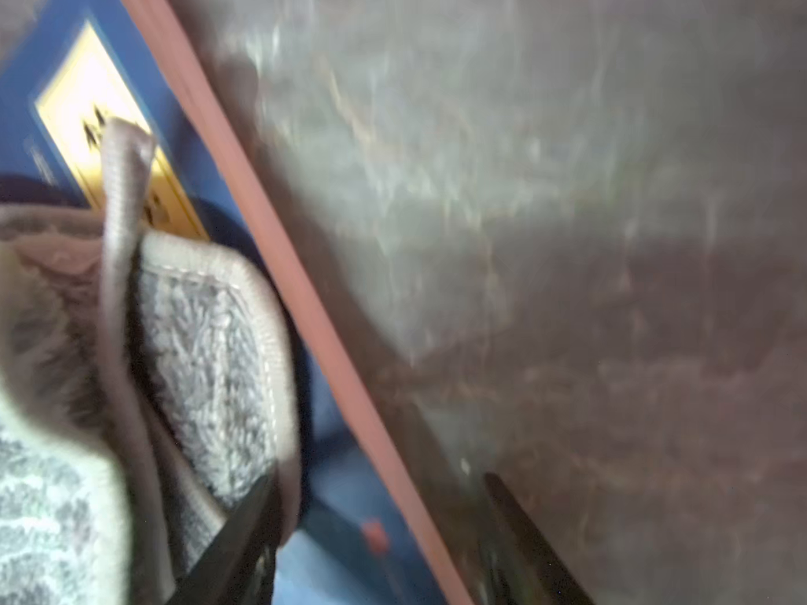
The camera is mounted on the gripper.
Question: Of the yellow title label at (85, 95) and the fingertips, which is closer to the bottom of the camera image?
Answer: the fingertips

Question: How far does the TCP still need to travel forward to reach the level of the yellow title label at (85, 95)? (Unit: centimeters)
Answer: 4.8 centimeters

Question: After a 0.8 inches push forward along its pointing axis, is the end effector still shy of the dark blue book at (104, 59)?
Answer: yes

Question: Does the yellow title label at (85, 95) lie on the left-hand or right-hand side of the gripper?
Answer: left

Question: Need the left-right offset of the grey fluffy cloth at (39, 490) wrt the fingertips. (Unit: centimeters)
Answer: left 8.3 centimeters

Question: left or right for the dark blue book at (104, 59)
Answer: left

